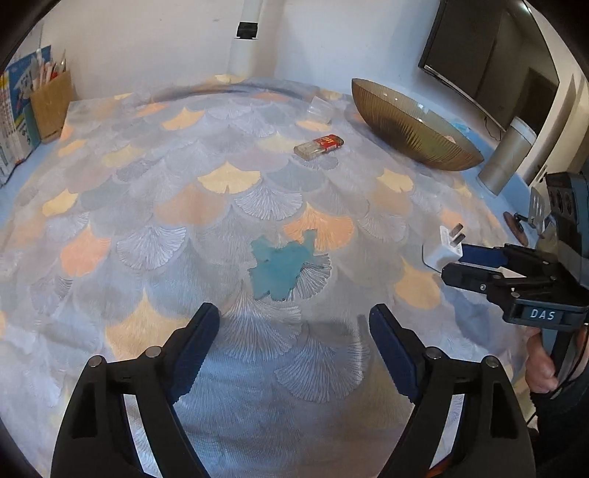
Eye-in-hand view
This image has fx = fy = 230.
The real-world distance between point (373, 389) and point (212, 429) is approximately 0.092 m.
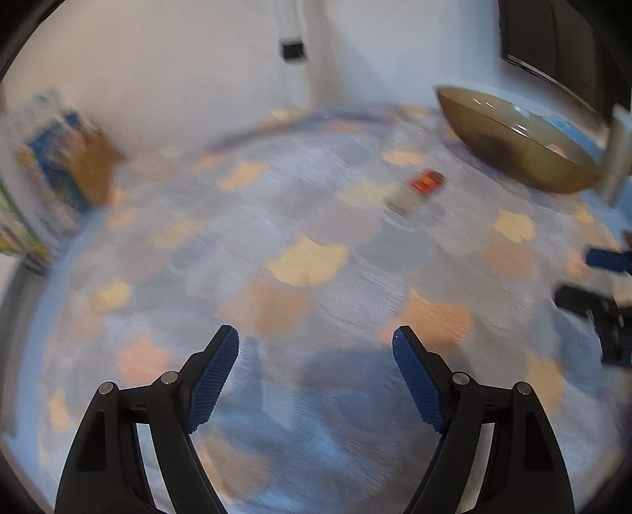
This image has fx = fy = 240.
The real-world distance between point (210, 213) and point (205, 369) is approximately 0.180 m.
